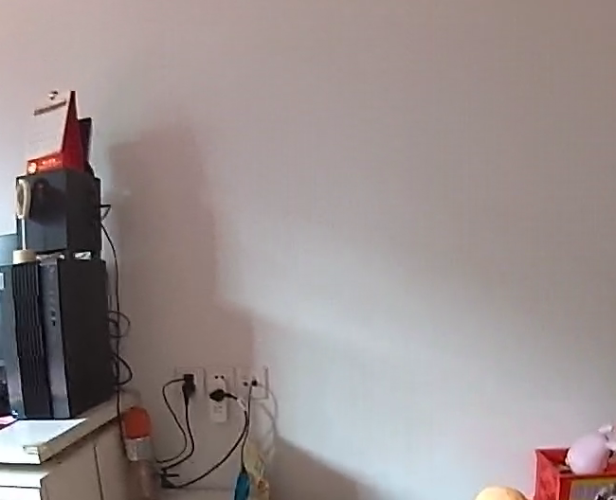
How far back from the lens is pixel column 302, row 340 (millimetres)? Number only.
1476
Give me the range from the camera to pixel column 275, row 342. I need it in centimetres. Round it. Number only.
148
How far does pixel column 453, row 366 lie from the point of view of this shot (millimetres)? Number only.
1439
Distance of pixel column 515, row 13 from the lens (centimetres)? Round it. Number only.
152
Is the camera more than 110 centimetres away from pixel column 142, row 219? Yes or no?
Yes
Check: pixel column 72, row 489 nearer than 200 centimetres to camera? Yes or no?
Yes
